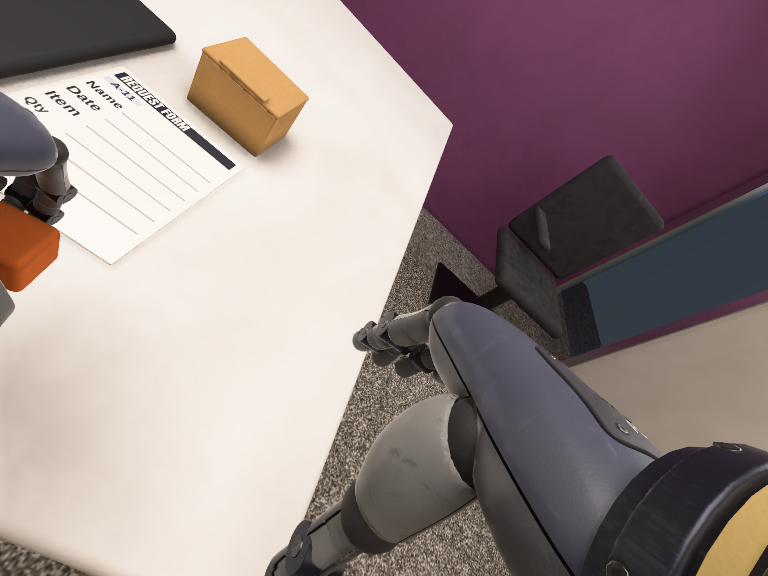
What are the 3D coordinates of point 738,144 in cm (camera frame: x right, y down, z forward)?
(188.0, -76.1, 187.2)

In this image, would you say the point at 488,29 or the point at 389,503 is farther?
the point at 488,29

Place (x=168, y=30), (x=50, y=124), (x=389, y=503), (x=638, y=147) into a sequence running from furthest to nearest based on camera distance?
(x=638, y=147) → (x=168, y=30) → (x=50, y=124) → (x=389, y=503)

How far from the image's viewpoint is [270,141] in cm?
64.0

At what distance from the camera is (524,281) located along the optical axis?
171.4 cm

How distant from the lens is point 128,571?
0.990 ft

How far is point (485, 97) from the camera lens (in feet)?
6.677

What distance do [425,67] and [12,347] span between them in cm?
222.1

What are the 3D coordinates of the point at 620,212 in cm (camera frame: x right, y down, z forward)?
(111.7, -35.6, 166.7)

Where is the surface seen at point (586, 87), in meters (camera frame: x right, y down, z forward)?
(1.081, -1.070, 1.884)

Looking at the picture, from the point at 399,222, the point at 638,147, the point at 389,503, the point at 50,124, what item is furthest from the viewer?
the point at 638,147

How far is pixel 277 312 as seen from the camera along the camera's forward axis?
0.514 meters

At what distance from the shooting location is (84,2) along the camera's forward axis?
522mm

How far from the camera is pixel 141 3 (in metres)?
0.597

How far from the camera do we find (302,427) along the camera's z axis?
45.8 centimetres

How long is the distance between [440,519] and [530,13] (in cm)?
229.7

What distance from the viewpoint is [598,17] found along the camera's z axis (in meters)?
1.697

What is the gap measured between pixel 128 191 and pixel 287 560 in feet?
1.613

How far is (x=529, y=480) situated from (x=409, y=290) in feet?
6.350

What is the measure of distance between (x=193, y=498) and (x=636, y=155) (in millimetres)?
2536

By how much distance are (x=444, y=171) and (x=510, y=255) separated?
908 millimetres

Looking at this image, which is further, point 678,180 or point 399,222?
point 678,180

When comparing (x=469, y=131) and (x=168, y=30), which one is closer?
(x=168, y=30)
